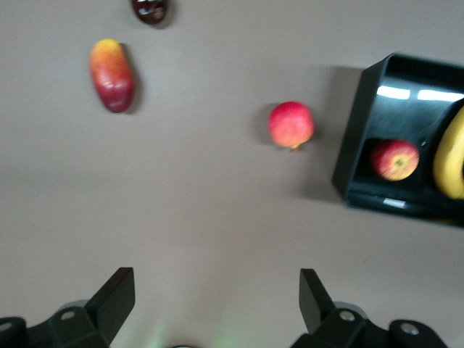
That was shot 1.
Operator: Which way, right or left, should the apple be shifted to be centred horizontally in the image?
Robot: left
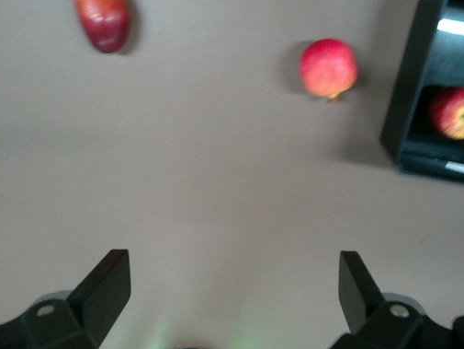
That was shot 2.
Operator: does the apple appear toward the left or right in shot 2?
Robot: right
